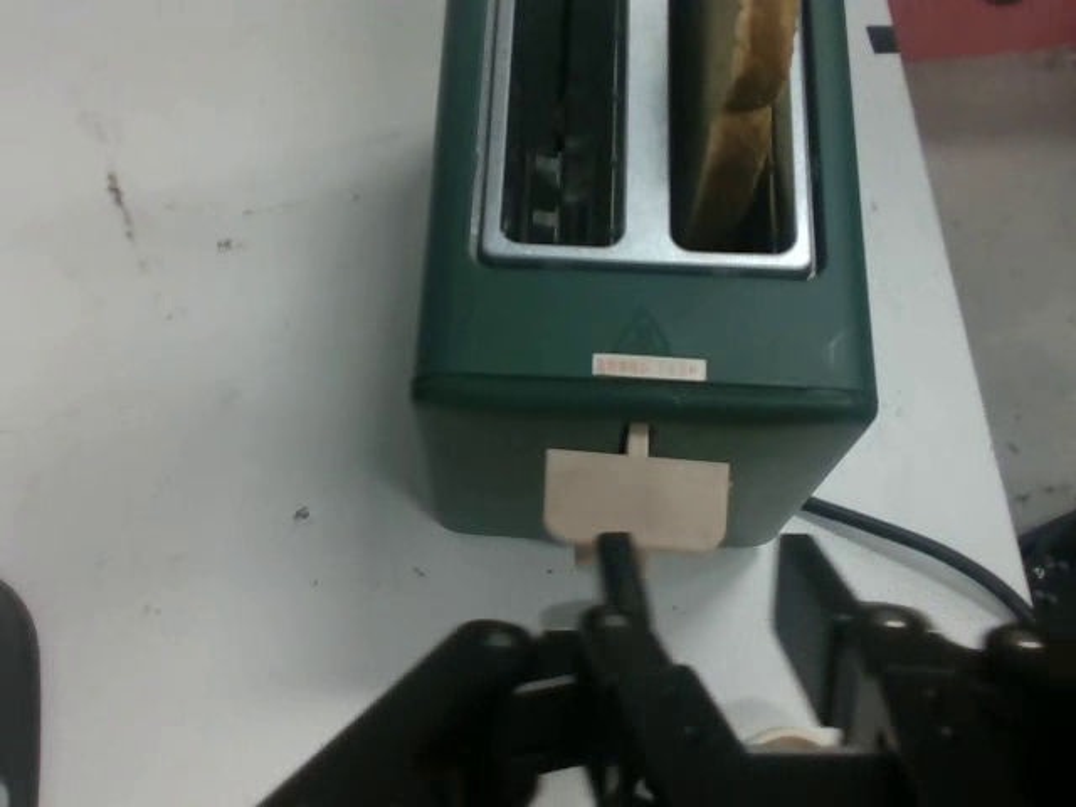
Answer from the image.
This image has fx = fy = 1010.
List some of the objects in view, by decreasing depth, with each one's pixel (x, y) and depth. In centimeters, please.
- black plastic object: [883, 39]; 52.2 cm
- black plastic object: [19, 658]; 38.3 cm
- green toaster: [564, 308]; 27.6 cm
- bread slice: [735, 64]; 26.6 cm

